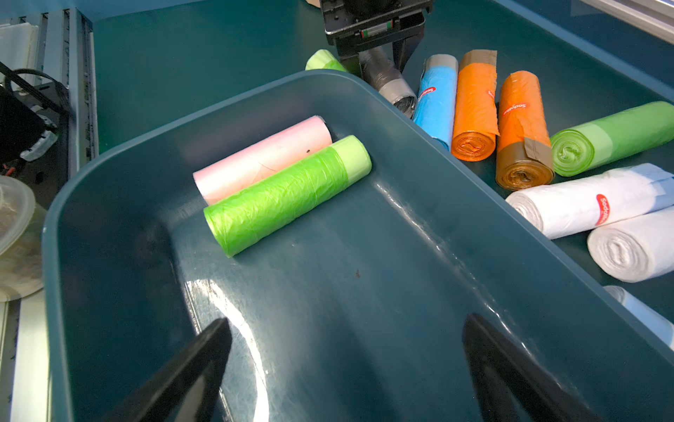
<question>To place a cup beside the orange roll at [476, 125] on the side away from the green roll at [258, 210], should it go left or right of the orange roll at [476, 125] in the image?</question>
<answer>Right.</answer>
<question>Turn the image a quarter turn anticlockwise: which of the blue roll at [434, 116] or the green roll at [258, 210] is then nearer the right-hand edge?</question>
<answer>The green roll.</answer>
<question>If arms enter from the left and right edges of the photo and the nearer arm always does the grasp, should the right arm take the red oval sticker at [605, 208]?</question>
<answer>Yes.</answer>
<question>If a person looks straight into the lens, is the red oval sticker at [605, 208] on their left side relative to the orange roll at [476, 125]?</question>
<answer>Yes.</answer>
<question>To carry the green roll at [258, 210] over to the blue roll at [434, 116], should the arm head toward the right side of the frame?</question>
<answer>Yes.</answer>
